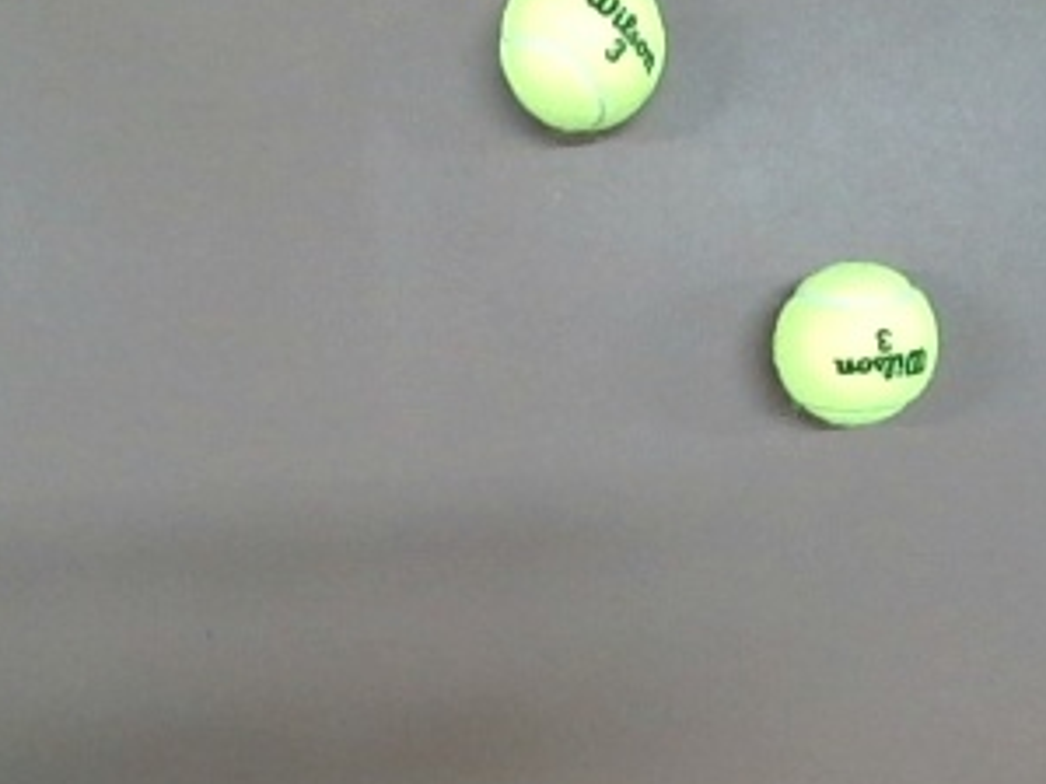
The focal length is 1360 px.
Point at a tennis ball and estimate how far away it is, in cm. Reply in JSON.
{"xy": [582, 29], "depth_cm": 52.9}
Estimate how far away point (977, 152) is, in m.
0.594
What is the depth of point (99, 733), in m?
0.656
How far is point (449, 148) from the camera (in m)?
0.598
